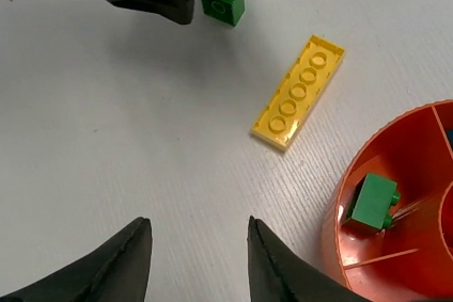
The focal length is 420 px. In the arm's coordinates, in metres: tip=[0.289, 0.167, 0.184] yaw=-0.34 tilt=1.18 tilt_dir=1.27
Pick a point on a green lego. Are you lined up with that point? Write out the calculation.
Green lego: pixel (223, 4)
Going straight down, the gripper lands at: (228, 268)
Offset right in the image ≈ -0.003 m
Offset up in the image ≈ 0.209 m
Image right, in the arm's axes = (cos(yaw), sin(yaw)) = (cos(-0.34), sin(-0.34)) = (0.943, -0.333)
Image up, in the arm's axes = (-sin(yaw), cos(yaw)) = (0.333, 0.943)
Move = offset right * image right + offset up * image up = -0.003 * (0.943, -0.333) + 0.209 * (0.333, 0.943) = (0.067, 0.198) m
Target = tip + move = (0.289, 0.167) + (0.067, 0.198) = (0.356, 0.365) m
Length of the move = sqrt(0.067^2 + 0.198^2) = 0.209 m
Lined up (within 0.02 m)? 0.209 >= 0.02, so no
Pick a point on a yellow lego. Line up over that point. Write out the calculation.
Yellow lego: pixel (281, 120)
Going straight down, the gripper lands at: (228, 268)
Offset right in the image ≈ 0.042 m
Offset up in the image ≈ 0.113 m
Image right, in the arm's axes = (cos(yaw), sin(yaw)) = (cos(-0.34), sin(-0.34)) = (0.943, -0.333)
Image up, in the arm's axes = (-sin(yaw), cos(yaw)) = (0.333, 0.943)
Move = offset right * image right + offset up * image up = 0.042 * (0.943, -0.333) + 0.113 * (0.333, 0.943) = (0.077, 0.093) m
Target = tip + move = (0.289, 0.167) + (0.077, 0.093) = (0.366, 0.260) m
Length of the move = sqrt(0.077^2 + 0.093^2) = 0.121 m
Lined up before the move (within 0.02 m)? 0.121 >= 0.02, so no
